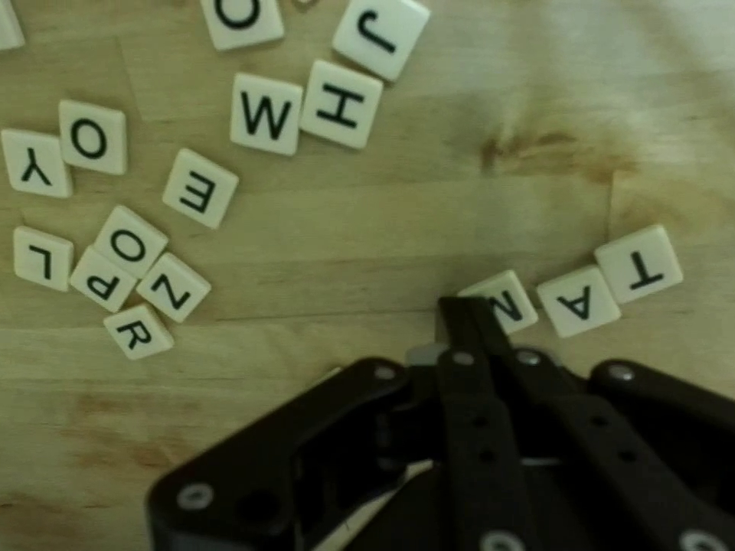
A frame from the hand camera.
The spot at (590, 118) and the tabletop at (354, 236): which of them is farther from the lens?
The tabletop at (354, 236)
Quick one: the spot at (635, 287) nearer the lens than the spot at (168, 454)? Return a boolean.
True
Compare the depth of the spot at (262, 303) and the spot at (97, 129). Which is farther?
The spot at (262, 303)
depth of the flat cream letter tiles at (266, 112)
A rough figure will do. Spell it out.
Fifteen centimetres
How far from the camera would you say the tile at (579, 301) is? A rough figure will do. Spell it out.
Seventeen centimetres
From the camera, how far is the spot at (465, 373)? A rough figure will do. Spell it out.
Twelve centimetres
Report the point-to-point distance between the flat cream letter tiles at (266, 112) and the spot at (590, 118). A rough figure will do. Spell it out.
Eight centimetres
